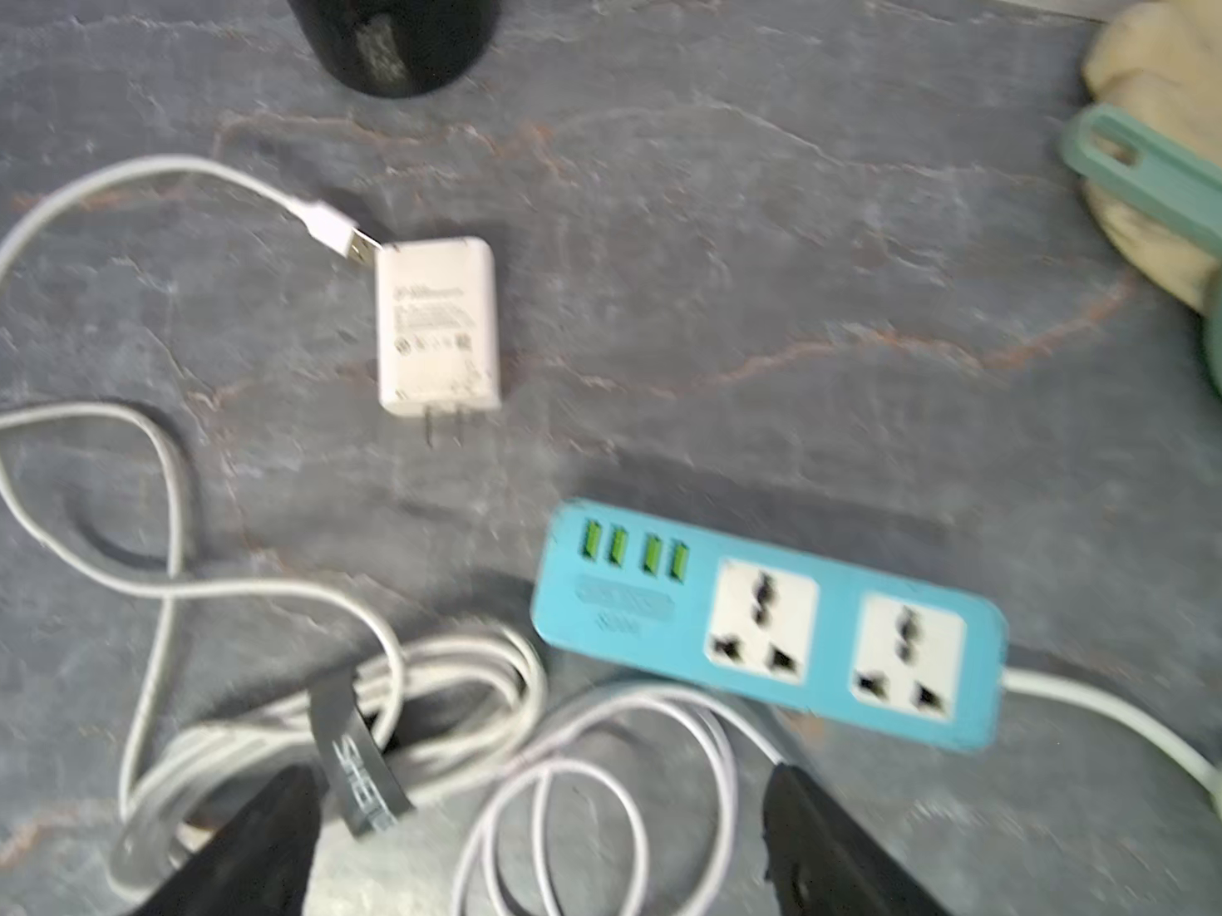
> Find the true width of the charger at <434, 278>. Give it in centimeters. A rough figure will do. Return JSON.
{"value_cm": 5}
> Check the length of the blue power strip at <872, 649>. Give it in centimeters. A rough figure will do. Return JSON.
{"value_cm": 16}
> Which has the larger depth value, the blue power strip at <872, 649> or the black vase at <395, 46>? Return JSON.
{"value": "black vase"}
> How far off is the charger at <434, 278> from whoever took this picture? Give it in centimeters. A rough figure will do. Return JSON.
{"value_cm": 22}
